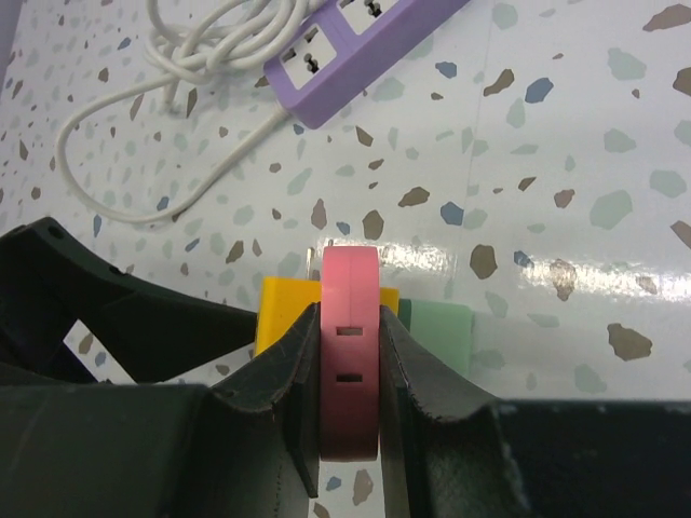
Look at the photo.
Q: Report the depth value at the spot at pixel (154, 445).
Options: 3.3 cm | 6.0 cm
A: 3.3 cm
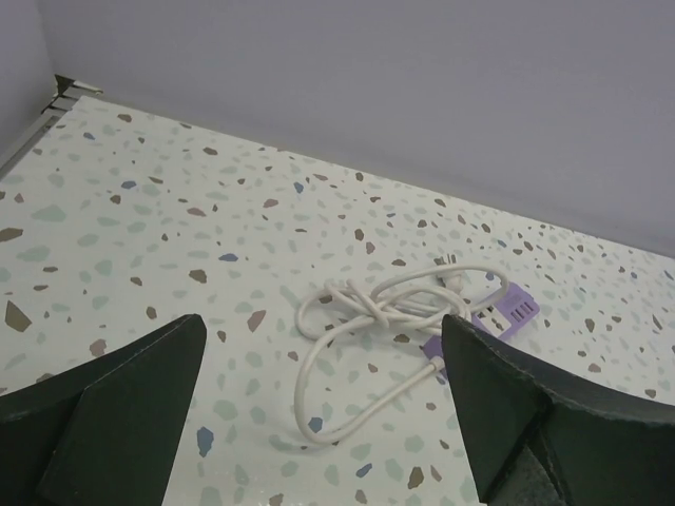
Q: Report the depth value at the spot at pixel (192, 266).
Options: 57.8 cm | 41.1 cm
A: 41.1 cm
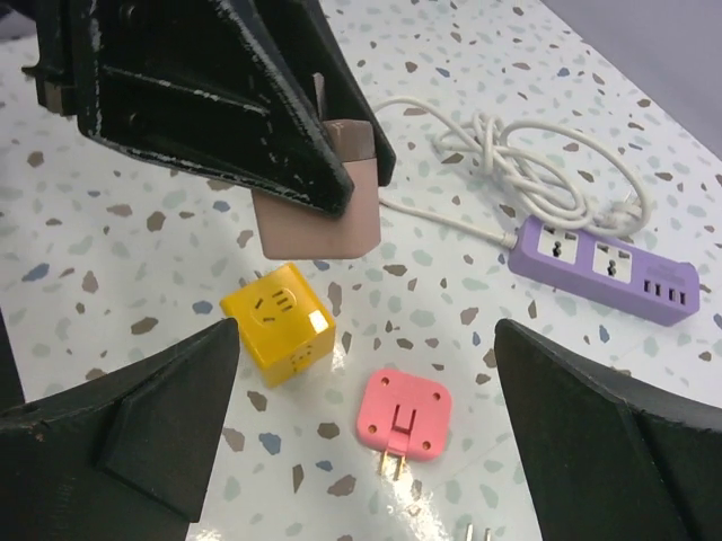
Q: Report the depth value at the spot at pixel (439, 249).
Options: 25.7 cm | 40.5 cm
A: 40.5 cm
